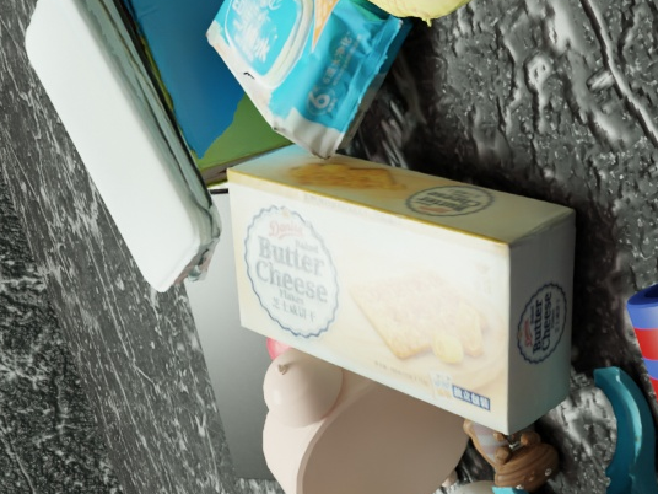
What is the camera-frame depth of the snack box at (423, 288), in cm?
61.7
